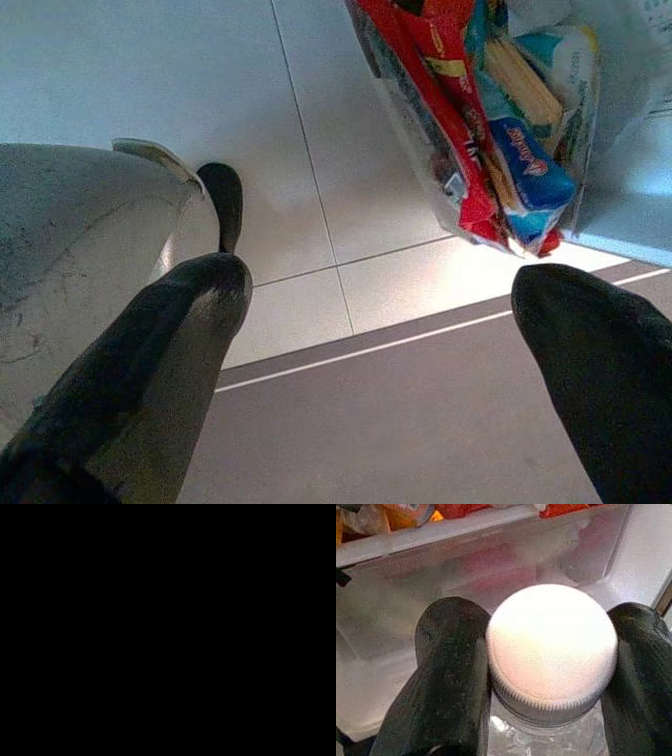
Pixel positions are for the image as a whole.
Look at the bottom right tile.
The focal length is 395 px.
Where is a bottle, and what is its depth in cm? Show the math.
Pixel: (547, 689)
Edge pixels: (494, 687), (604, 687)
Apparent size = 604 − 494 = 110 px
True size ≈ 2.2 cm
Distance from the camera = focal length × true size ÷ apparent size = 395 × 2.2 ÷ 110 = 7.9 cm
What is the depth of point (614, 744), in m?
0.08
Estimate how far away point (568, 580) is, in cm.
78.2
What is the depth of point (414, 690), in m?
0.07
